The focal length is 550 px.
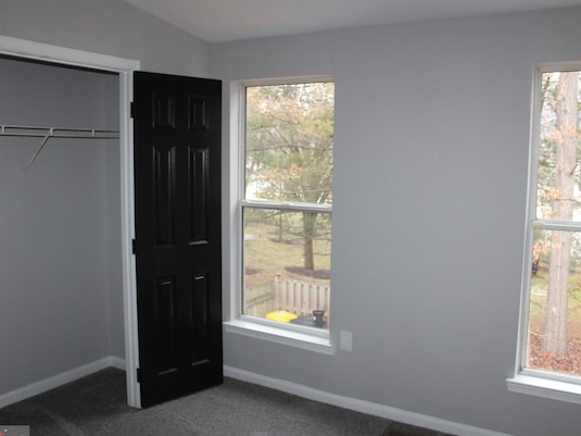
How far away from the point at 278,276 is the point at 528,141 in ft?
6.29

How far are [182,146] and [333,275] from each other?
130 cm

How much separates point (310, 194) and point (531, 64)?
1594mm

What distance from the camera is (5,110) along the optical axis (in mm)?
3523

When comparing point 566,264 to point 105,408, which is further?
point 105,408

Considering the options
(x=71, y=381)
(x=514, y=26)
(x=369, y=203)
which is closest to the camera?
(x=514, y=26)

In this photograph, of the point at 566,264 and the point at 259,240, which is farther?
the point at 259,240

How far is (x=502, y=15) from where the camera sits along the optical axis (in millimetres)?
2901

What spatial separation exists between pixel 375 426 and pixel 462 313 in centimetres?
88

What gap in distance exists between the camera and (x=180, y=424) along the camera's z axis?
3390 mm

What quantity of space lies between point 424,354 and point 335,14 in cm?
208

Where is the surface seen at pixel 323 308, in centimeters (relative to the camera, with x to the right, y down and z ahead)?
(23, 63, 382)

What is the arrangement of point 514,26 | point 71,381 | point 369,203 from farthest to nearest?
1. point 71,381
2. point 369,203
3. point 514,26

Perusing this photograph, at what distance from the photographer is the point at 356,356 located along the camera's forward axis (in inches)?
140

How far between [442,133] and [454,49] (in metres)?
0.47

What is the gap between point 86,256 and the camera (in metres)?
4.12

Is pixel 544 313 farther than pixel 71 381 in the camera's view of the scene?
No

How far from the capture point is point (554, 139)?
2969mm

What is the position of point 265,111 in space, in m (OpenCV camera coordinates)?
(-0.18, -0.76, 3.92)

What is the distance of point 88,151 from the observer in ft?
13.3

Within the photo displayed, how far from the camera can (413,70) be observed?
126 inches

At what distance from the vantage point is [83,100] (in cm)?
399

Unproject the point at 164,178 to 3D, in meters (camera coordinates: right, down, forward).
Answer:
(-0.81, -0.25, 3.56)
